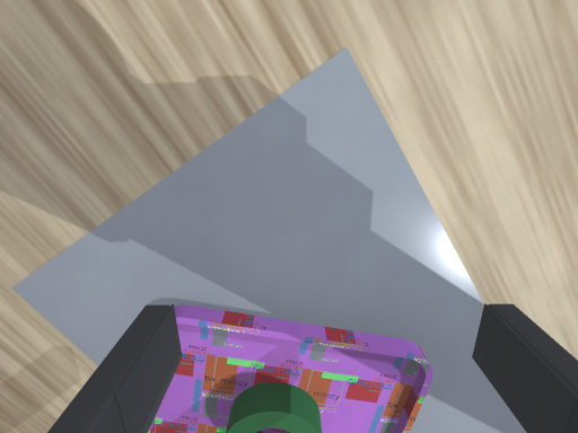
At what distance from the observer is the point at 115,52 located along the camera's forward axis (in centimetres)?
12.7

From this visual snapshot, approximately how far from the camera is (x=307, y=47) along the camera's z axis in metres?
0.13

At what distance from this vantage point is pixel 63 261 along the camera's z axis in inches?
6.26

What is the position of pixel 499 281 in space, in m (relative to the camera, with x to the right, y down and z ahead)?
(0.115, 0.035, 0.163)

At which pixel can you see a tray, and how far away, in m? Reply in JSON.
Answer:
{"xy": [313, 369], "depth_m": 0.178}

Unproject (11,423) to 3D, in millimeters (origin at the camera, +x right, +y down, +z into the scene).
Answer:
(-184, 137, 198)

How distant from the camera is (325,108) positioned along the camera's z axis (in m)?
0.13

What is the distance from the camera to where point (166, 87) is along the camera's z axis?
132 mm

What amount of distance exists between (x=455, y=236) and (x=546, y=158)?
0.05m

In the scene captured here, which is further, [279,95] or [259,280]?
[259,280]

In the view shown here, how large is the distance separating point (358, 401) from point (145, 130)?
19.7 cm

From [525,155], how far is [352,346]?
0.13 meters

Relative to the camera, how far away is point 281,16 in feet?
0.40

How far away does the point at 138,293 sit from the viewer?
0.542 feet

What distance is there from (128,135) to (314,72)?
0.09 meters

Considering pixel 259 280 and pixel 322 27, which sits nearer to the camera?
pixel 322 27

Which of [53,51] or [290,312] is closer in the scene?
[53,51]

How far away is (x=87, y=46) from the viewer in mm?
127
